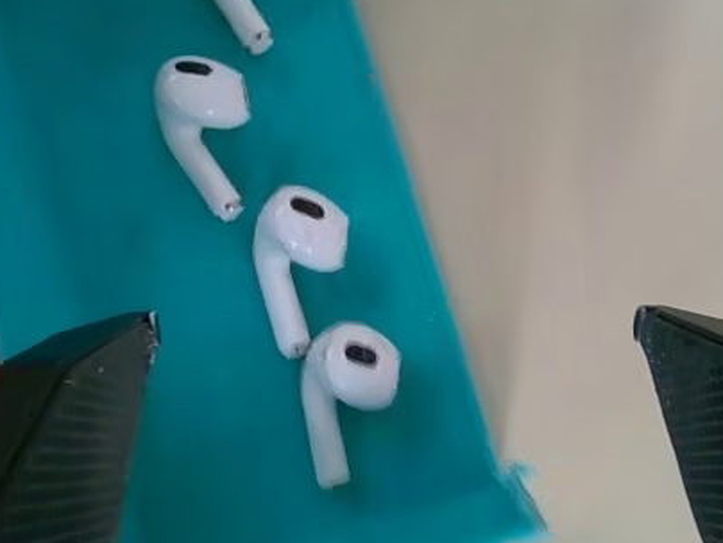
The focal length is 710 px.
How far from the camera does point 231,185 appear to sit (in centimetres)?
16.0

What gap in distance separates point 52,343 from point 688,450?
7.8 cm

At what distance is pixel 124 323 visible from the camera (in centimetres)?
9.3

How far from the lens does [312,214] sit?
0.498ft

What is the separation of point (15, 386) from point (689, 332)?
0.252 ft

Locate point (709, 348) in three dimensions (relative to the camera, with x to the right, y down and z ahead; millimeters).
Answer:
(41, 9, 83)

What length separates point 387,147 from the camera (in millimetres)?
165

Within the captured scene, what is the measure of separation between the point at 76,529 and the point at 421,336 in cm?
9.6

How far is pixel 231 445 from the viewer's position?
5.92 inches

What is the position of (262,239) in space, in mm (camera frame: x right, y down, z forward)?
(-21, -7, 153)

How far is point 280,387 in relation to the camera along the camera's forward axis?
0.509 ft

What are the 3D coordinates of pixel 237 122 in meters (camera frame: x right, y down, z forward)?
(-0.028, -0.034, 0.160)

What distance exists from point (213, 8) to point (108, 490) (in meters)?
0.126

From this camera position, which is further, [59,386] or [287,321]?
[287,321]

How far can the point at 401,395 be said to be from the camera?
0.155 metres

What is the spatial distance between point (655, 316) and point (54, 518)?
0.077m

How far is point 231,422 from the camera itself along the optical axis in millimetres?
152

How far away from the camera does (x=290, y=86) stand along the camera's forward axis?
0.549ft

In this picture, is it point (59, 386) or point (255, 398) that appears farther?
point (255, 398)

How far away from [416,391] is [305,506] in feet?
0.110
